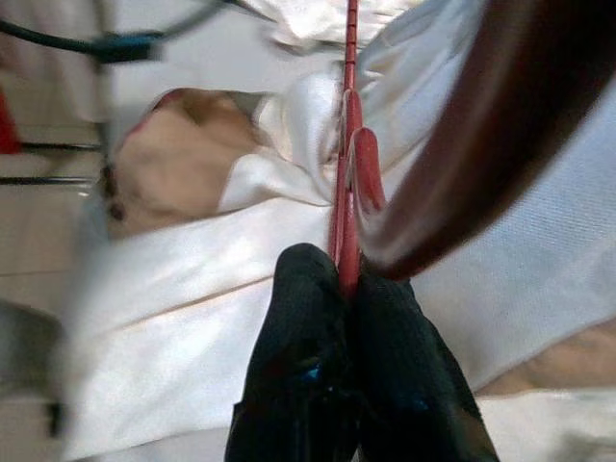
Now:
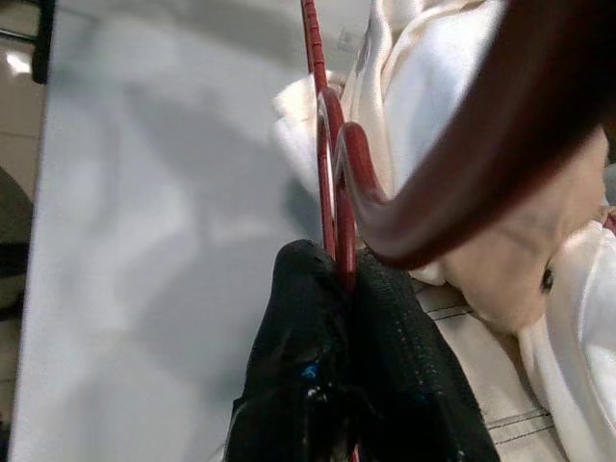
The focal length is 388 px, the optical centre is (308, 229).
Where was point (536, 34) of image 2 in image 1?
on the gripper
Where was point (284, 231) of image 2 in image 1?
hidden
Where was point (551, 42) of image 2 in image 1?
on the gripper
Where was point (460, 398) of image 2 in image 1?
on the gripper
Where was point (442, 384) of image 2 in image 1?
on the gripper
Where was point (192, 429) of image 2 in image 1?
out of view
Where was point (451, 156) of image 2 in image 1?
on the gripper
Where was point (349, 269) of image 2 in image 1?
on the gripper
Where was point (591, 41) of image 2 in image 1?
on the gripper
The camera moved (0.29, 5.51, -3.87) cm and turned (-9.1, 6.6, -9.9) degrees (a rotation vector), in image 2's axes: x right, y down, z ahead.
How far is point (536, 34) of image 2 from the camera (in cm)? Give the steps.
In image 1: it moves with the camera, so can't triangulate
Depth by eye ≈ 4.0 cm
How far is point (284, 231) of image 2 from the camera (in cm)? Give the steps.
In image 1: hidden, so can't triangulate
Depth by eye ≈ 27.5 cm
